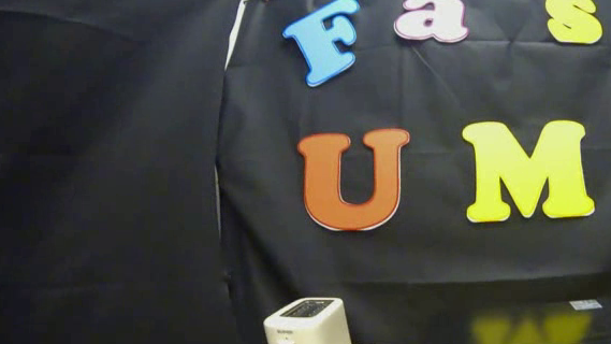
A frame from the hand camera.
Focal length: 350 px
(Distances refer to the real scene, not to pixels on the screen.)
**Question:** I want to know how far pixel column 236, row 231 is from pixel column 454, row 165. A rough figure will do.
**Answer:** about 667 millimetres

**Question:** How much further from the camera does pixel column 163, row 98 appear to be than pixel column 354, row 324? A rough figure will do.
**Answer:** about 147 millimetres

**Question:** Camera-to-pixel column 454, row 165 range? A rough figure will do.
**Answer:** about 784 millimetres

